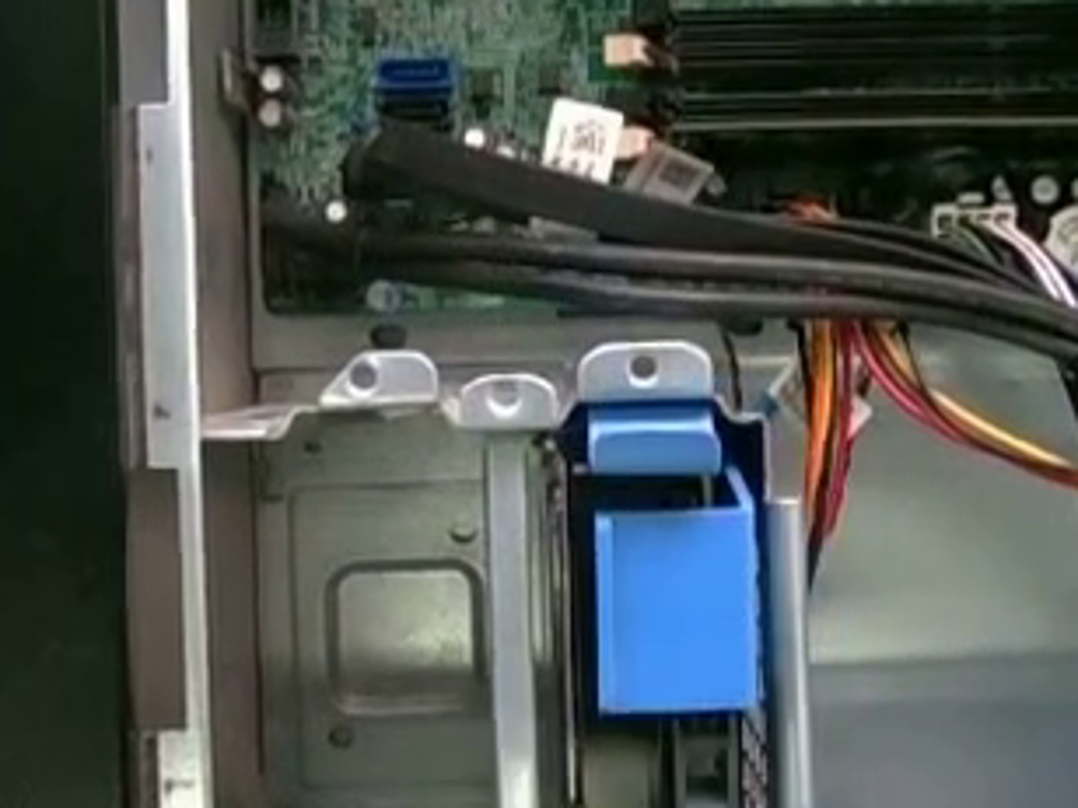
**Not the length, the width: how wide is the blue block at pixel [680, 571]?**
2.1 centimeters

**please estimate depth for the blue block at pixel [680, 571]**
17.8 centimeters

